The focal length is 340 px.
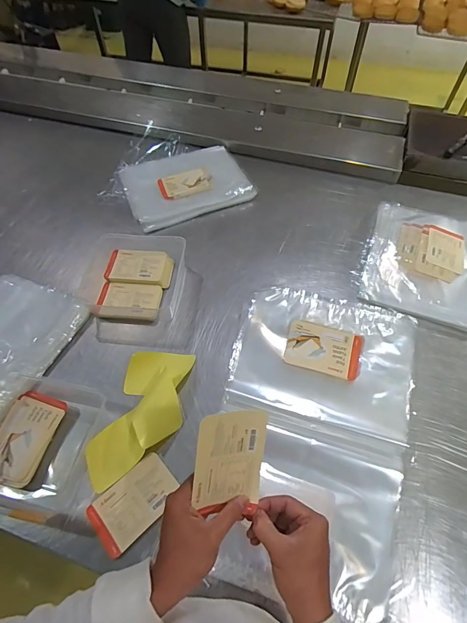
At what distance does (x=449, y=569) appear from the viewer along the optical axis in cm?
48.3

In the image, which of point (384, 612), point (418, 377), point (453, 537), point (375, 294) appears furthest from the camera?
point (375, 294)

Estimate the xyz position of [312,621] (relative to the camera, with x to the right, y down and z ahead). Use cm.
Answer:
(7.6, 29.8, 32.5)

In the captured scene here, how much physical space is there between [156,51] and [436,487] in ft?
7.115

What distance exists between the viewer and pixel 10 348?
0.650 metres

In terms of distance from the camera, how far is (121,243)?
30.78 inches

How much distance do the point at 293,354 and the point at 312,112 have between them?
0.958 m

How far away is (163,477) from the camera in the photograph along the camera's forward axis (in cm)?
53.8

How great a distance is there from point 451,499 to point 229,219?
72.0cm

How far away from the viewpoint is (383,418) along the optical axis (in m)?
0.566

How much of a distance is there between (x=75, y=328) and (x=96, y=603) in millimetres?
476

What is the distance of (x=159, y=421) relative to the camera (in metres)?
0.577

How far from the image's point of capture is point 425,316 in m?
0.704

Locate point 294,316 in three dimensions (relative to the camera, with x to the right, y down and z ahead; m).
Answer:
(0.117, 0.009, 0.649)

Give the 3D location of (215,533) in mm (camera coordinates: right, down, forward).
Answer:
(-19, 234, 356)

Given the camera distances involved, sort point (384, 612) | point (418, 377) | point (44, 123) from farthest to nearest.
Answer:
point (44, 123)
point (418, 377)
point (384, 612)

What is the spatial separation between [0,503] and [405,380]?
693mm

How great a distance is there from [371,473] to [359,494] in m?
0.037

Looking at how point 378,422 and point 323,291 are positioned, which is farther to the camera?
point 323,291

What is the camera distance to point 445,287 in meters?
0.724

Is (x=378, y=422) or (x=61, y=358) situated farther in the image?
(x=61, y=358)

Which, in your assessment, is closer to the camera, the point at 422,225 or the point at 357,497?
the point at 357,497

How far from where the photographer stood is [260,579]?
0.472 meters
